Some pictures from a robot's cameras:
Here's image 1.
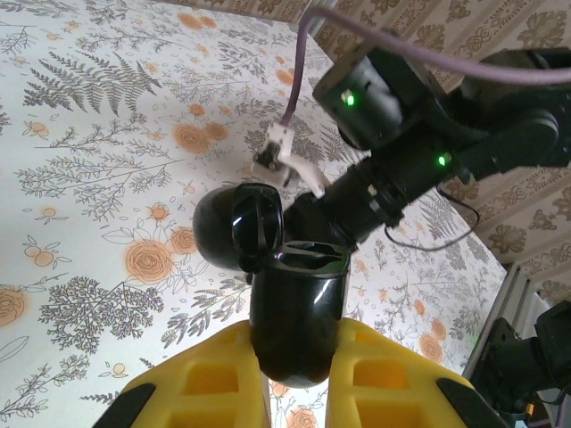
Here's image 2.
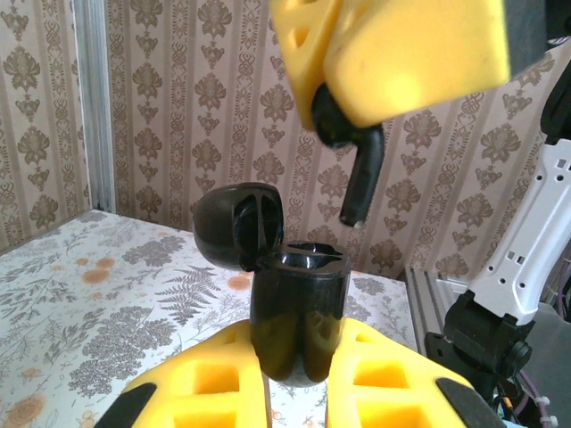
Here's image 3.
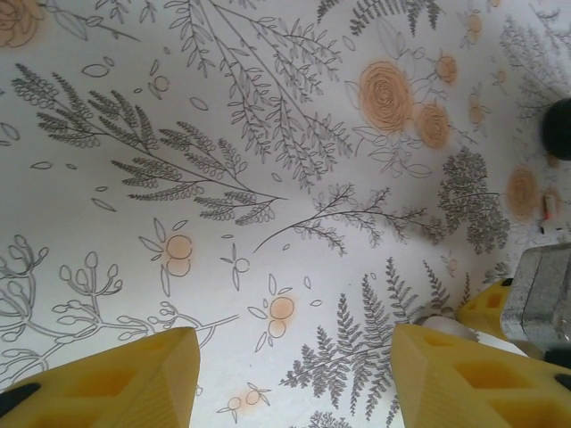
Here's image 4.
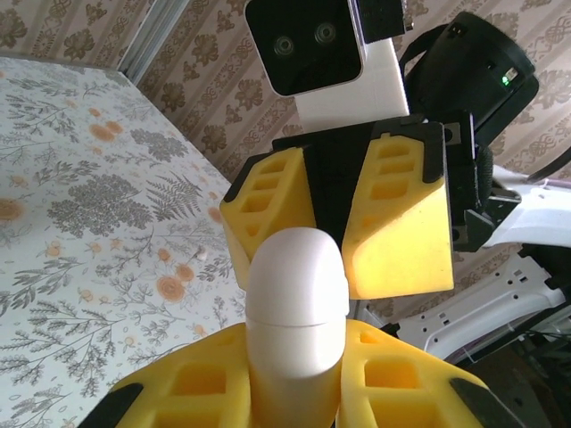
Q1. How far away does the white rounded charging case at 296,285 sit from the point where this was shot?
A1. 6.5 cm

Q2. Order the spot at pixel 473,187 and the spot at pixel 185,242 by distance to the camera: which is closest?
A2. the spot at pixel 473,187

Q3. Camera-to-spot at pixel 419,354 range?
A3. 7.1 cm

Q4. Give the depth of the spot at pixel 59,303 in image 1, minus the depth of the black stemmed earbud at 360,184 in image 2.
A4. 17.8 cm

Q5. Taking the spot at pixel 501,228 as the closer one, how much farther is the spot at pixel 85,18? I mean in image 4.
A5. 35.8 cm

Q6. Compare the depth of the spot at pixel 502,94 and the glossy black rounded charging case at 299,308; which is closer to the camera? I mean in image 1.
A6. the glossy black rounded charging case at 299,308

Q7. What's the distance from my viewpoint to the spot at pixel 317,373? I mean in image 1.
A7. 7.4 cm

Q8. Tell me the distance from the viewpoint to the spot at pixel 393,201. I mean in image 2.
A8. 70.8 cm

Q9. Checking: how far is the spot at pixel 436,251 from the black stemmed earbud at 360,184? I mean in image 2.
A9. 72.0 cm

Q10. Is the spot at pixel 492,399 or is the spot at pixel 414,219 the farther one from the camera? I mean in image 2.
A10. the spot at pixel 414,219

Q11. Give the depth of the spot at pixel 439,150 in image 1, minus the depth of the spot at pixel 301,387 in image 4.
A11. 19.3 cm

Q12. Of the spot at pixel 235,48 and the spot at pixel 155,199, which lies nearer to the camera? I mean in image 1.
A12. the spot at pixel 155,199

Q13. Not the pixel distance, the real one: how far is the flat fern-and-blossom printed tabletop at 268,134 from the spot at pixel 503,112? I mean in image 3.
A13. 18.9 cm

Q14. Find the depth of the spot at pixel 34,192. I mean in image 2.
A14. 67.2 cm

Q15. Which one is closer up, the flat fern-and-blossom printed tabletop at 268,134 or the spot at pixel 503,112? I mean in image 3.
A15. the flat fern-and-blossom printed tabletop at 268,134

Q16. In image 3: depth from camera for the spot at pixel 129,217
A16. 13.7 cm

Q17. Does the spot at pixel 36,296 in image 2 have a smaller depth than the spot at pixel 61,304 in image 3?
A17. no

